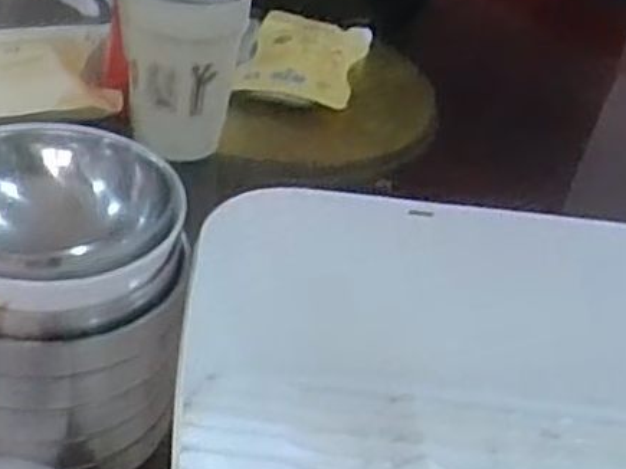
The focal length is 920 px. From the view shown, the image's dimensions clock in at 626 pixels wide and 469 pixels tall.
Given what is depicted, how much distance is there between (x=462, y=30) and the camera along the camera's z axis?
5.057 feet

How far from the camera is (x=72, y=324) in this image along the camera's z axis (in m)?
0.397

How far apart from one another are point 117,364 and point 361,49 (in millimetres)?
569

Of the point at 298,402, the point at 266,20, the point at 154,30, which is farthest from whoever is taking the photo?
the point at 266,20

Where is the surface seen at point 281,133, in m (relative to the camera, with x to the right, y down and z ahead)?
(-0.029, -0.085, 0.778)

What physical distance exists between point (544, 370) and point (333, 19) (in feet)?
1.698

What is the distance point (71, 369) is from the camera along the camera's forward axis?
40.3 cm

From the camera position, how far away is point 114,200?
418 millimetres

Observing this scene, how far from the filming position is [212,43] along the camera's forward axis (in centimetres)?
67.2

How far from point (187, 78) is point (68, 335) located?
0.305 m

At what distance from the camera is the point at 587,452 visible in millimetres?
550

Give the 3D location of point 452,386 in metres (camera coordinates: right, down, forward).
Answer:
(0.083, 0.094, 0.603)

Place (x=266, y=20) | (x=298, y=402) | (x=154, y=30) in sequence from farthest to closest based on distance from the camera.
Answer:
(x=266, y=20) → (x=154, y=30) → (x=298, y=402)

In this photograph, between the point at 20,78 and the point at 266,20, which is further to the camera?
the point at 266,20

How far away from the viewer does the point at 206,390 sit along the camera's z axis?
52.0 centimetres

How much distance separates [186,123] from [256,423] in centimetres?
26.0

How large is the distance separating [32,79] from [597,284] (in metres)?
0.429

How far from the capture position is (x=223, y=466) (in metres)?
0.475

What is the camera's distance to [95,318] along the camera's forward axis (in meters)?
0.402

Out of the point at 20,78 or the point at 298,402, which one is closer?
the point at 298,402

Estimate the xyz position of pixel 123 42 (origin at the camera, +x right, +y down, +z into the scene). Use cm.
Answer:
(-15.0, -15.1, 70.5)

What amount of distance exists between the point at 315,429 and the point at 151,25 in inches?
12.15
